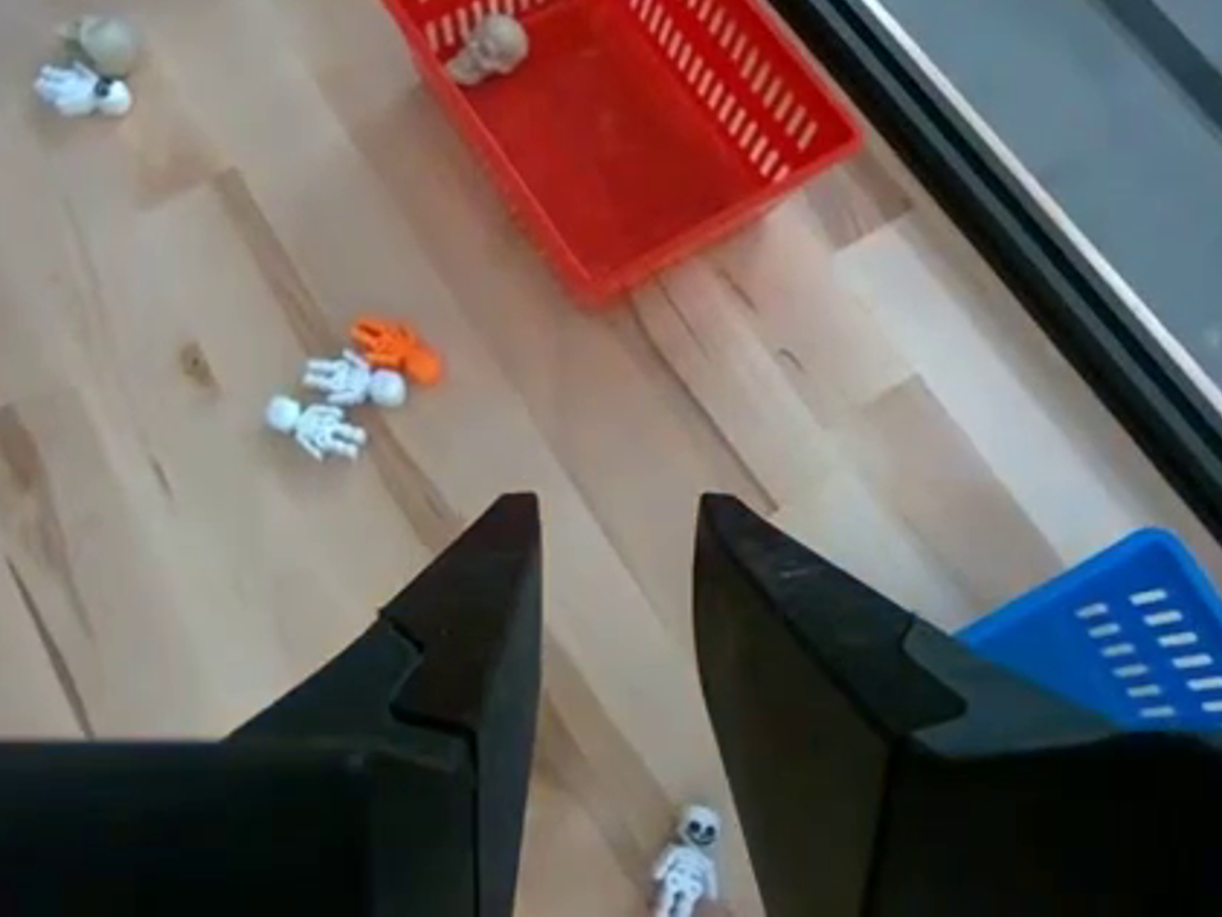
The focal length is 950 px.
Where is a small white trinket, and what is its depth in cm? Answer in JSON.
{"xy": [314, 425], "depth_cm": 32.1}
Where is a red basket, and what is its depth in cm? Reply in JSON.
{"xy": [663, 117], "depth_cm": 37.8}
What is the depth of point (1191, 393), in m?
0.330
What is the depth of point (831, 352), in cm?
34.9
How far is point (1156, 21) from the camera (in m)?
1.494
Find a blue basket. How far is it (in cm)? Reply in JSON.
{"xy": [1121, 631], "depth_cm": 29.7}
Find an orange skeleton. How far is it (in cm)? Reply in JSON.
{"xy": [393, 349], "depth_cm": 33.1}
